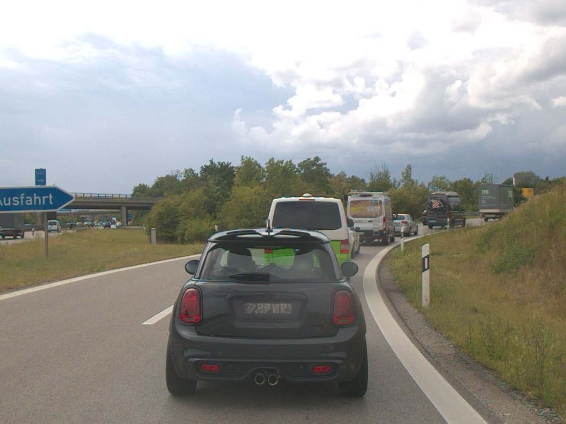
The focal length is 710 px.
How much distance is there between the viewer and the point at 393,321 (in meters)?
10.6

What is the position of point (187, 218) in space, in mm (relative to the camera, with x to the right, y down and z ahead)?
(-8279, 511, 61068)

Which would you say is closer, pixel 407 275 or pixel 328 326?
pixel 328 326

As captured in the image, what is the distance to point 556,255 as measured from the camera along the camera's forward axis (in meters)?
18.1

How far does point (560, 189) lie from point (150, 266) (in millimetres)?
17957

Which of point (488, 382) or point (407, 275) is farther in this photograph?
point (407, 275)

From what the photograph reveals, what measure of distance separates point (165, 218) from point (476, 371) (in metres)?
54.0

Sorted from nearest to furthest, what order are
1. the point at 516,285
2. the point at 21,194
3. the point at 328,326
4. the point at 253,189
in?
the point at 328,326, the point at 516,285, the point at 21,194, the point at 253,189

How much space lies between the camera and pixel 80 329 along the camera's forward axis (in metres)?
9.68

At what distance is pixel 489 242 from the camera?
86.4ft

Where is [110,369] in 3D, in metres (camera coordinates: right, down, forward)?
(-1.75, 1.52, 7.11)

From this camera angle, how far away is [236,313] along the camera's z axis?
5732 mm

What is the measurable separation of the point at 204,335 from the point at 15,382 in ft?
6.97

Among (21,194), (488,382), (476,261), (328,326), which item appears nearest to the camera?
(328,326)

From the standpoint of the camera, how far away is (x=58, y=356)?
25.6 feet

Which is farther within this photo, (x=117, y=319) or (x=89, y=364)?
(x=117, y=319)

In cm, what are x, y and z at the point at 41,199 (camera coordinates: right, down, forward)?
(-954, -45, 2776)

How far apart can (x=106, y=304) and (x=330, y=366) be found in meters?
7.72

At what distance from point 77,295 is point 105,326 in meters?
3.99

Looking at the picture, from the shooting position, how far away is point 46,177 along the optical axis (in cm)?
2798

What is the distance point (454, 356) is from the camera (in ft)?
27.7

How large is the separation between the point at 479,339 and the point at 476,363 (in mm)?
592

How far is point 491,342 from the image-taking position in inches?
324
